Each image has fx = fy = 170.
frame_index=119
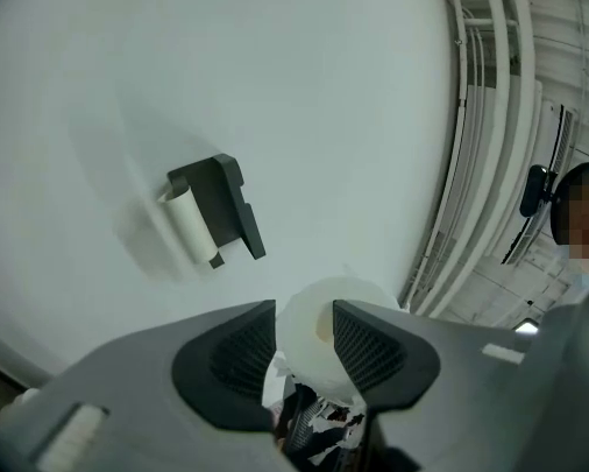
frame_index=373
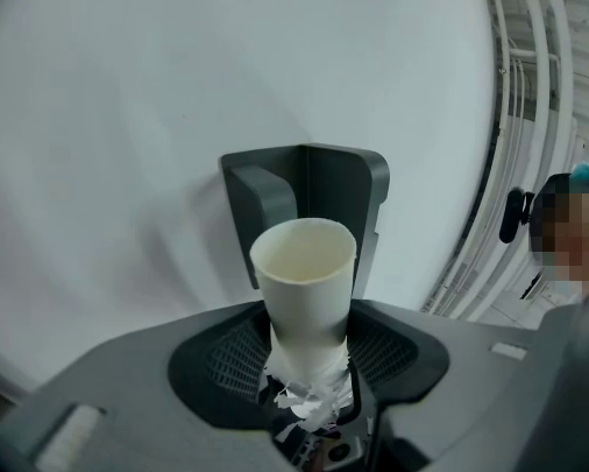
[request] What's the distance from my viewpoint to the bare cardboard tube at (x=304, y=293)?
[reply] It's roughly 6.4 cm from the lens.
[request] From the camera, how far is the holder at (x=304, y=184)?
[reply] About 18.9 cm from the camera.
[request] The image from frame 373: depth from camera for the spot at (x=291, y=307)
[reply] 6.9 cm from the camera.
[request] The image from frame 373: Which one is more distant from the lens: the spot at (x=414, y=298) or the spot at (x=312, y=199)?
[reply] The spot at (x=414, y=298) lies farther out.
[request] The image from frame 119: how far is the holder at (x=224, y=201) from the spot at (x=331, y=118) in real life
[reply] My estimate is 31.7 cm.
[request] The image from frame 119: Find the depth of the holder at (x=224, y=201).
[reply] It's 32.5 cm away.
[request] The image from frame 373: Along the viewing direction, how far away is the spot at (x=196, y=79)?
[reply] The spot at (x=196, y=79) sits about 10.2 cm away.
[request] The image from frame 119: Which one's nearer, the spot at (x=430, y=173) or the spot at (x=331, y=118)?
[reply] It looks like the spot at (x=331, y=118) is nearer.
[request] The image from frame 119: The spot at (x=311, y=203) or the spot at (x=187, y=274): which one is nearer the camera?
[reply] The spot at (x=187, y=274) is closer to the camera.
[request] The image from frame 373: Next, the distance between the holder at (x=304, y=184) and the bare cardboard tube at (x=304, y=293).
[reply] The distance is about 14.7 cm.
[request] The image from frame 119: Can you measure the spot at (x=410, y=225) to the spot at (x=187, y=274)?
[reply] ~125.9 cm
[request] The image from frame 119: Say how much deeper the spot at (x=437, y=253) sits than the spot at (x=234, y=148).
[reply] Just about 124.6 cm.
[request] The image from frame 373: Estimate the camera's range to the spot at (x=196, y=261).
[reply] 18.3 cm from the camera.
